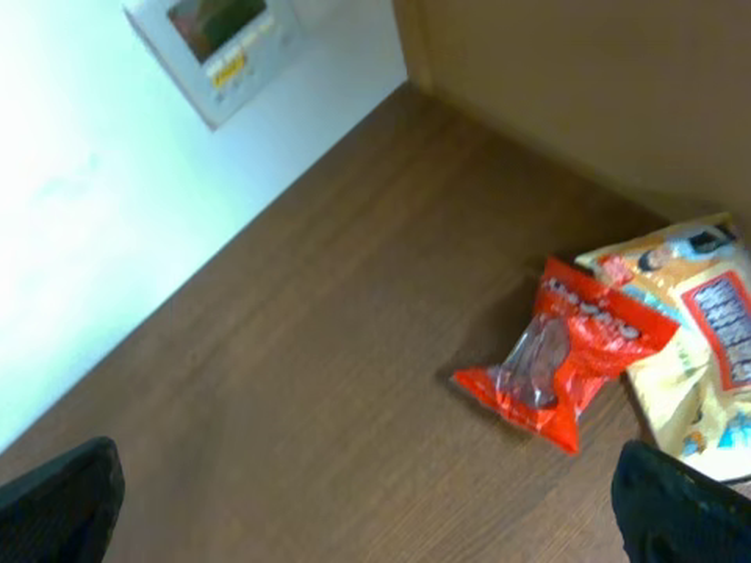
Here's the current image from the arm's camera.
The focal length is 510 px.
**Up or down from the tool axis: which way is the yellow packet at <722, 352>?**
down

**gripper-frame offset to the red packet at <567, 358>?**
right by 15.1 centimeters; down by 14.1 centimeters; forward by 25.2 centimeters

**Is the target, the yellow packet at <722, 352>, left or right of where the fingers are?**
right

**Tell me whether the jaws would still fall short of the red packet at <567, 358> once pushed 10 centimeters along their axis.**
yes

